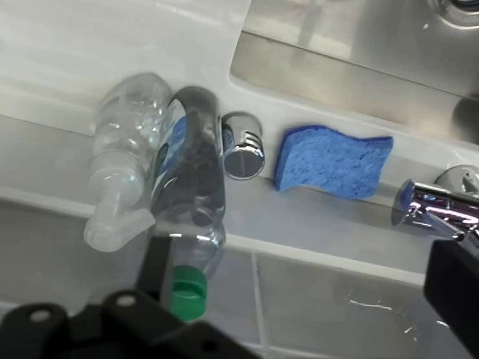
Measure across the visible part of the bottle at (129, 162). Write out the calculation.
Real size ≈ 4.4 cm
Edge pixels: (93, 158), (151, 165)
Size in pixels = √((151 - 93)² + (165 - 158)²) = 58 px
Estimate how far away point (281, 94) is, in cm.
45.3
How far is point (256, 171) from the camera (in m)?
0.435
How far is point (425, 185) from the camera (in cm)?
44.4
